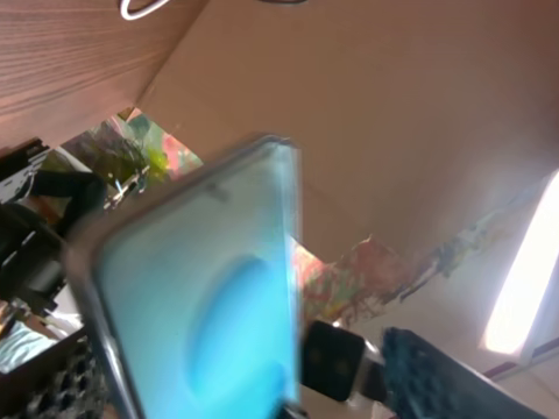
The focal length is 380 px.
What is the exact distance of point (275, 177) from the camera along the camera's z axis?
111mm

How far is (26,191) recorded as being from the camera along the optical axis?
524 mm

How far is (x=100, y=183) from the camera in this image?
1700 mm

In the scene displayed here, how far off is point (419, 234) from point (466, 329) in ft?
6.213

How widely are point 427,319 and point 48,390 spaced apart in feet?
9.838

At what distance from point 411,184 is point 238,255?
86.1 cm

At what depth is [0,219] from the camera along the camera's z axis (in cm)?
41.8

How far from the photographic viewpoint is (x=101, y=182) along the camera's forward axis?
170.8cm

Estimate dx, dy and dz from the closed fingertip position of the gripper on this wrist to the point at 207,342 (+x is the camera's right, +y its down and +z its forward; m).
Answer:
(-0.012, 0.003, 0.009)

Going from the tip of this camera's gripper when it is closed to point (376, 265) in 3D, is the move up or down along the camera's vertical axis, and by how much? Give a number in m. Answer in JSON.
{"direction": "down", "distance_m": 0.374}

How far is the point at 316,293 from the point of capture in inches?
115.76

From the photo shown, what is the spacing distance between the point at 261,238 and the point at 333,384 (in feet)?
0.506

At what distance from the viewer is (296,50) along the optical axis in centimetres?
77.9

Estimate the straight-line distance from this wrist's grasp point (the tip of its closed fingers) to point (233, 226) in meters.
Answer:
0.031

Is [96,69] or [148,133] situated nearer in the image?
[96,69]

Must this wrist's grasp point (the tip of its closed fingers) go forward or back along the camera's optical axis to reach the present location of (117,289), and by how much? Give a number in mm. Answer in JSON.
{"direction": "back", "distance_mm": 22}

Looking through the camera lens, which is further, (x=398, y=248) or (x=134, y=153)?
(x=134, y=153)

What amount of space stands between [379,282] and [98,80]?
2.601 metres

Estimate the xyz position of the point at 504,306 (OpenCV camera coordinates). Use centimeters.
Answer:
(106.8, 46.3, 185.4)

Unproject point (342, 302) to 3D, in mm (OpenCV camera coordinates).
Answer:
(485, 716, 2951)

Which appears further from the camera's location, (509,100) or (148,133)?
(148,133)

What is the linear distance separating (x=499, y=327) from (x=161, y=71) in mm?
1820

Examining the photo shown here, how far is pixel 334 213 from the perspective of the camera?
96.2 cm

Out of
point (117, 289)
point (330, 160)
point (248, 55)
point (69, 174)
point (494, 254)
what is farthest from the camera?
point (494, 254)

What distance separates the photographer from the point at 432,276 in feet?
9.182

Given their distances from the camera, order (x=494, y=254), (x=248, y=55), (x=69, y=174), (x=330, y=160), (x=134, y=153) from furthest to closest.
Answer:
(x=494, y=254)
(x=134, y=153)
(x=69, y=174)
(x=330, y=160)
(x=248, y=55)

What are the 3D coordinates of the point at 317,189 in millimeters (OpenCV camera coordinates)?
(90, -49, 929)
